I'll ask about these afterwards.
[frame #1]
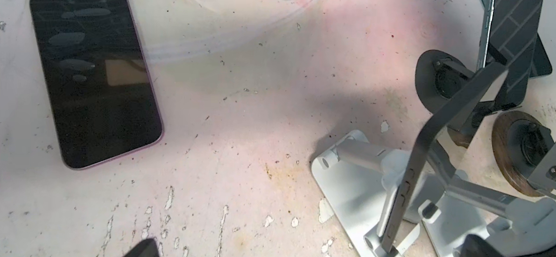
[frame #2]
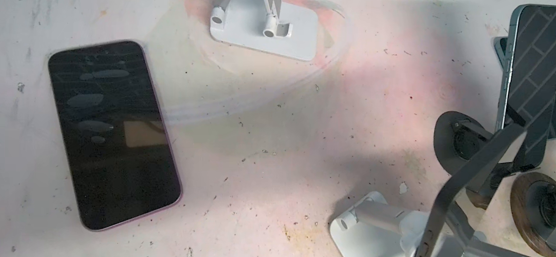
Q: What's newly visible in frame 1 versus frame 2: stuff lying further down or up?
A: down
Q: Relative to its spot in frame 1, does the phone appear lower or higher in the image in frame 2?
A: lower
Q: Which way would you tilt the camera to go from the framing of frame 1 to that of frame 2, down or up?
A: up
